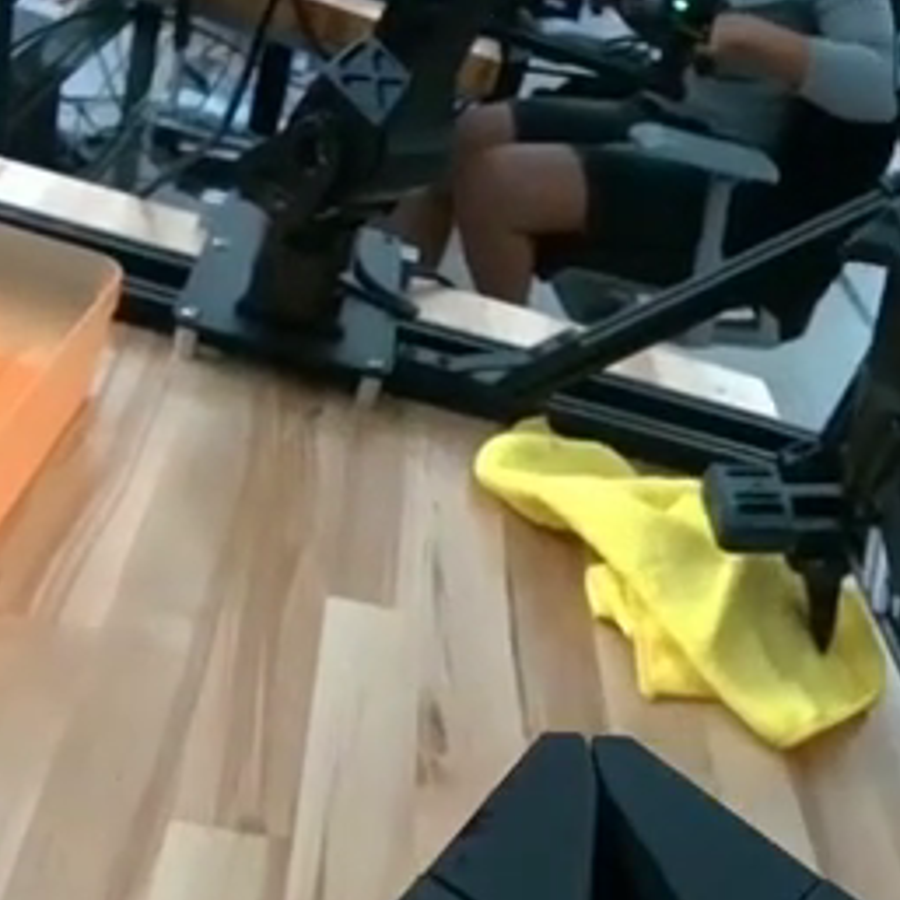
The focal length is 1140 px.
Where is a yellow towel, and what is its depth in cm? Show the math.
Location: (709, 604)
Opposite edges: (482, 454), (851, 714)
Size in pixels = √((851 - 482)² + (714 - 454)²) = 451 px
True size ≈ 24.0 cm
Distance from the camera = focal length × true size / size in pixels = 1140 × 24.0 / 451 = 60.7 cm
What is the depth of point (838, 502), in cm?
56.8
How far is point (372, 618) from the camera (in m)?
0.520
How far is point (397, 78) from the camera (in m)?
0.590
